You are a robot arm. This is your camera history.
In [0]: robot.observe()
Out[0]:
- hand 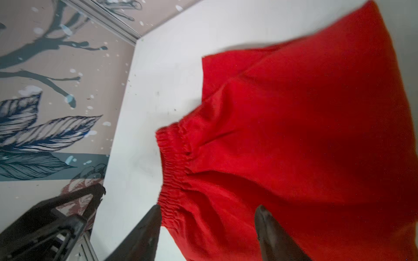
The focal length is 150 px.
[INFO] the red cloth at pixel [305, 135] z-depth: 15.8 cm
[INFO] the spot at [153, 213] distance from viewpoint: 8.3 cm
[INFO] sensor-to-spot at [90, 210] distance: 20.1 cm
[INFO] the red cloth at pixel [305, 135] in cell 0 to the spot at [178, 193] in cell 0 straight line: 17.9 cm
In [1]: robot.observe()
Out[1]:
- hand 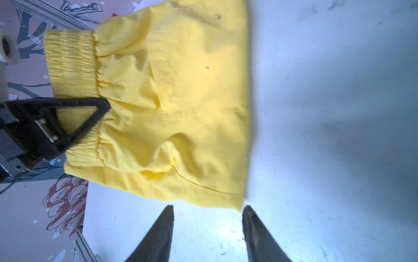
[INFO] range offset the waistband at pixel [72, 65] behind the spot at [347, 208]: 6.4 cm
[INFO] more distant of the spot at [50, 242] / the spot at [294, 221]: The spot at [50, 242]
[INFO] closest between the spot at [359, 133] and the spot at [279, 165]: The spot at [359, 133]
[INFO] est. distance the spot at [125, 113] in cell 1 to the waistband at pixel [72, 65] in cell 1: 7.9 cm
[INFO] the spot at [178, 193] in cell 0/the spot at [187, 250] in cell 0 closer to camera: The spot at [187, 250] in cell 0
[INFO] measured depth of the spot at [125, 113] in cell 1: 20.7 cm
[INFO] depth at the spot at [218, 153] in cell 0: 20.4 cm
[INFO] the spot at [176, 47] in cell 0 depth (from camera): 39.0 cm
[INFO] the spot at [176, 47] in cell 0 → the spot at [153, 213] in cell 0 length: 39.7 cm
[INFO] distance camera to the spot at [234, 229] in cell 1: 17.6 cm
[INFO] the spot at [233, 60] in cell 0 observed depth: 22.9 cm
